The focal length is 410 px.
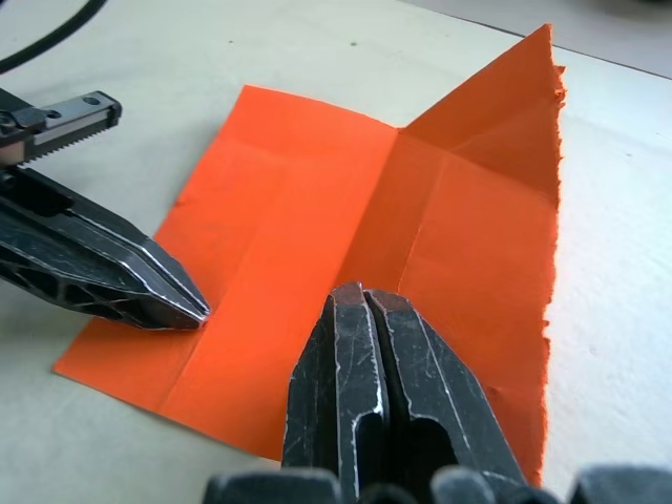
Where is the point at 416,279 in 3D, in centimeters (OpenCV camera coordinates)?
(2.3, 0.9, 11.8)

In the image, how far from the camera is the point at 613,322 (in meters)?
0.13

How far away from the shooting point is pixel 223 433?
115mm

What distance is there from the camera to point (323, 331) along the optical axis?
0.07 m

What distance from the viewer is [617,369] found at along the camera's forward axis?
0.12 metres

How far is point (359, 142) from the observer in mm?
176

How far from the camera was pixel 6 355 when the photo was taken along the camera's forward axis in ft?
0.44

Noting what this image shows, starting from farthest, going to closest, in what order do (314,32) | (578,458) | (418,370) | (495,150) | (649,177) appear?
1. (314,32)
2. (649,177)
3. (495,150)
4. (578,458)
5. (418,370)

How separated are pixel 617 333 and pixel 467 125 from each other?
0.279 ft

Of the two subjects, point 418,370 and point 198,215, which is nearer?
point 418,370

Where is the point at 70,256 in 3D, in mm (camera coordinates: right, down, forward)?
(-77, 2, 117)

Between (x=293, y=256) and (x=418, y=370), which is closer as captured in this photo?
(x=418, y=370)

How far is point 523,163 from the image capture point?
12.8 centimetres

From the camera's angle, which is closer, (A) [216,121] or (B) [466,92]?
(B) [466,92]

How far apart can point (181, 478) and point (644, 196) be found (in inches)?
7.63

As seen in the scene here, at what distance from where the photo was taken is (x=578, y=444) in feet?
0.36

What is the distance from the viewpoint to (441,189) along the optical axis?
0.14m

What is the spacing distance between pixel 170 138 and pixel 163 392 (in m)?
0.12

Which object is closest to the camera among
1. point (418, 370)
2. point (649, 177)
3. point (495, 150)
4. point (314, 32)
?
point (418, 370)

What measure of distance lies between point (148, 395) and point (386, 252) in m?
0.09

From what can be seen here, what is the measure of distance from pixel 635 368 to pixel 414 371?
0.333 ft

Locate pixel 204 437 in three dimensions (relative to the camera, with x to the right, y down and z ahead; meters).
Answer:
(-0.038, 0.054, 0.116)

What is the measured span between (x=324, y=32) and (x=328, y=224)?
150mm
